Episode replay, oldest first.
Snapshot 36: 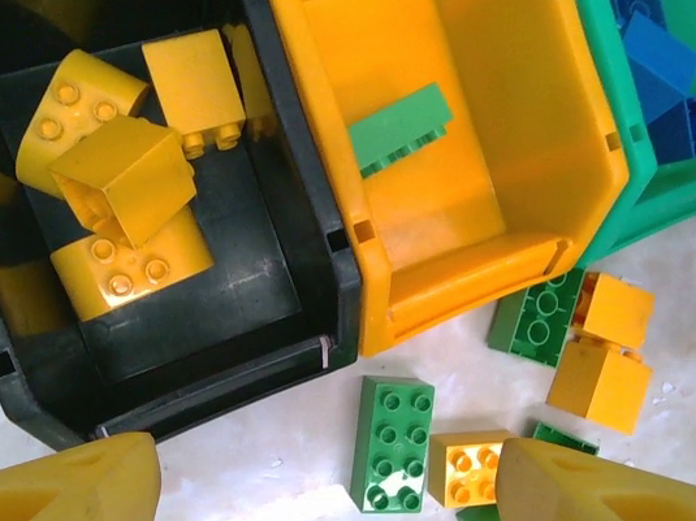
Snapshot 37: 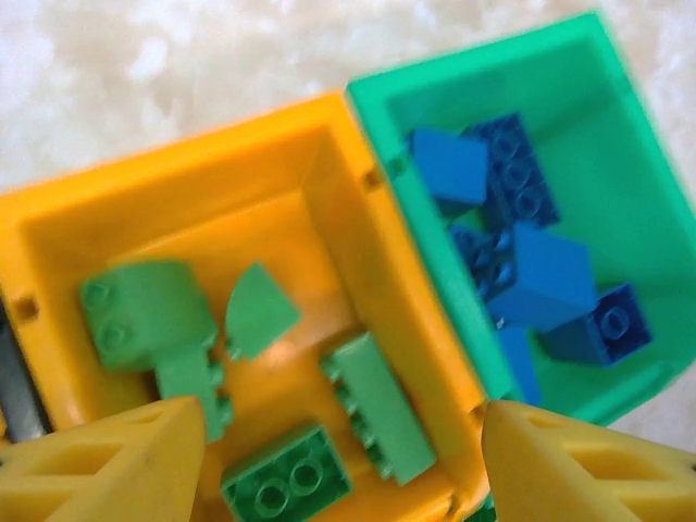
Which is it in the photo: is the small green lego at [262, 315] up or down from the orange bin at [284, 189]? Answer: down
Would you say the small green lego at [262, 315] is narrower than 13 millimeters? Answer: no
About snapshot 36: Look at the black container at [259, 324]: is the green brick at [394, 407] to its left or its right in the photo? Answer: right
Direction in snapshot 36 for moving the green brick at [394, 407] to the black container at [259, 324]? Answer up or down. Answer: up
